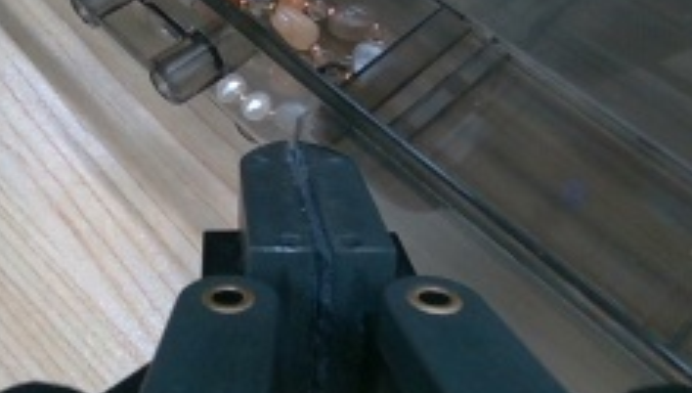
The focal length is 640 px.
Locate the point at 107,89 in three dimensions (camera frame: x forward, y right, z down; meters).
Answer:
(0.168, -0.066, -0.030)

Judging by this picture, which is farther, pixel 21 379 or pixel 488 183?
pixel 488 183

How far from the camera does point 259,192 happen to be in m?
0.09

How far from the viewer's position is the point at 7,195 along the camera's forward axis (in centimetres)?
15.0

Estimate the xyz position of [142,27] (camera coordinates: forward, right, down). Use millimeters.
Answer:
(158, -53, -44)

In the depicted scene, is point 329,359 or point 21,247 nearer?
point 329,359

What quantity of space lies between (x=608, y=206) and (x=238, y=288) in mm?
110

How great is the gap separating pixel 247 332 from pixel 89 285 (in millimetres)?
90

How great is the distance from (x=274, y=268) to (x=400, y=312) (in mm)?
16

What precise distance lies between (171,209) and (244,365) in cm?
9.8

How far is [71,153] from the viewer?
15.7 centimetres

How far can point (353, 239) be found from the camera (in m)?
0.08

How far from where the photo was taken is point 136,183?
15.6 cm

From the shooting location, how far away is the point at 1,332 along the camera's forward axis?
0.441 feet

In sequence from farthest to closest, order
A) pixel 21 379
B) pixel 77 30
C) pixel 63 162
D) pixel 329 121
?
1. pixel 77 30
2. pixel 63 162
3. pixel 21 379
4. pixel 329 121

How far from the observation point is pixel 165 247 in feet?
0.49

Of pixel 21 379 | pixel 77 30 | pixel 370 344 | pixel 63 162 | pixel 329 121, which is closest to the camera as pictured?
pixel 370 344

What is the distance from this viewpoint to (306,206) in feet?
0.28

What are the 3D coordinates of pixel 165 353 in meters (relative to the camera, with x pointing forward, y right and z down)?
(0.062, -0.018, 0.016)

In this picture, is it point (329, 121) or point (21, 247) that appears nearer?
point (329, 121)

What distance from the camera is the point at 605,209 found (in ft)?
0.51

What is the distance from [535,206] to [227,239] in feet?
0.29
